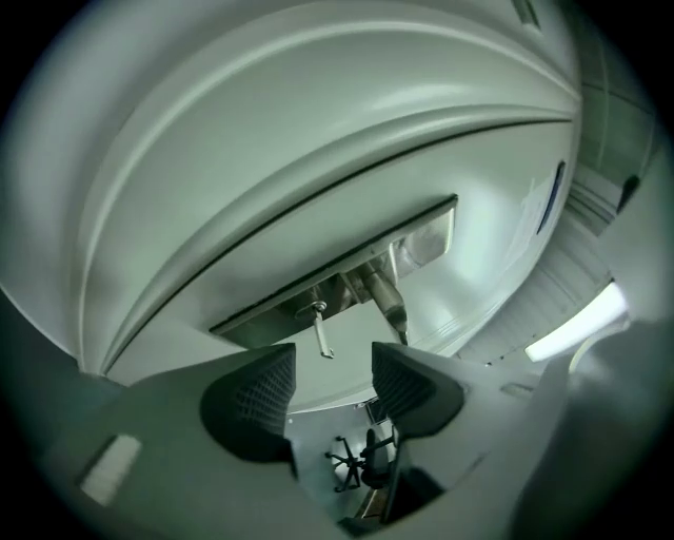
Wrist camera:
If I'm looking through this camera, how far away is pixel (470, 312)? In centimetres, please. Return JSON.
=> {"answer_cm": 51.2}
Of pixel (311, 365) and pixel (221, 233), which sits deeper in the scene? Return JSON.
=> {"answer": "pixel (311, 365)"}
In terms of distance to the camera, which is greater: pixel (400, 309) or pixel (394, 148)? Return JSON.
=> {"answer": "pixel (400, 309)"}
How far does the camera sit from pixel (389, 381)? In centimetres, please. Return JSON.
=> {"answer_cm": 7.5}
